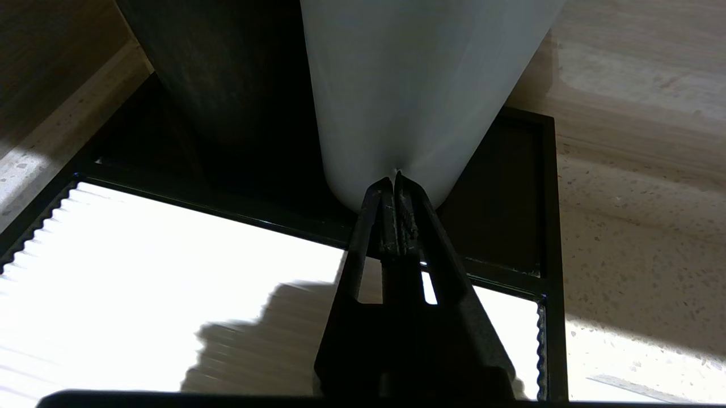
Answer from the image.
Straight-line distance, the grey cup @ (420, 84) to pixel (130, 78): 8.6 in.
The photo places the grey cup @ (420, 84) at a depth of 3.9 in.
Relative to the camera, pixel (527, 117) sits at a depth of 7.8 in.
